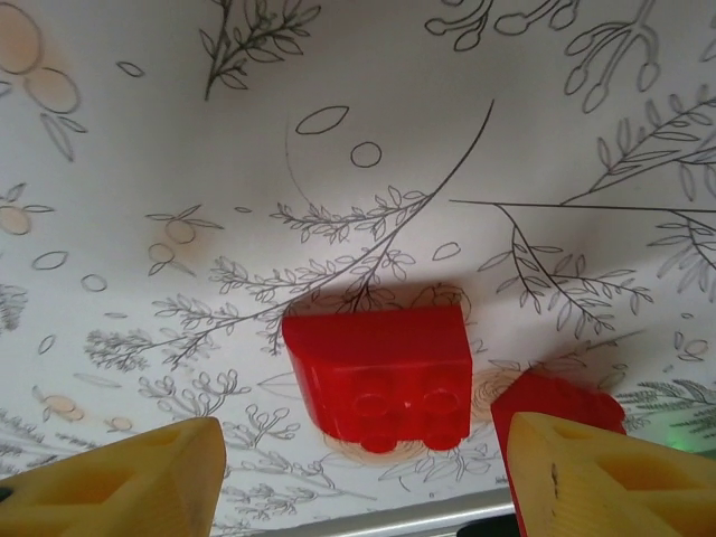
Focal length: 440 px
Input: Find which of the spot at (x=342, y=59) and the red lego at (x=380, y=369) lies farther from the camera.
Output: the red lego at (x=380, y=369)
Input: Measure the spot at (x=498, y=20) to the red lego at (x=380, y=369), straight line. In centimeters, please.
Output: 7.4 centimeters
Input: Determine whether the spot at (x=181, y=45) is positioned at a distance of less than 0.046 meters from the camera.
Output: no
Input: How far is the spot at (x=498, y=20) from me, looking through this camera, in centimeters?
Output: 7.5 centimeters
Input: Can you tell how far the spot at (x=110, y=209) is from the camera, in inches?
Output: 3.9 inches
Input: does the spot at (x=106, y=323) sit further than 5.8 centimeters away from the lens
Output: yes
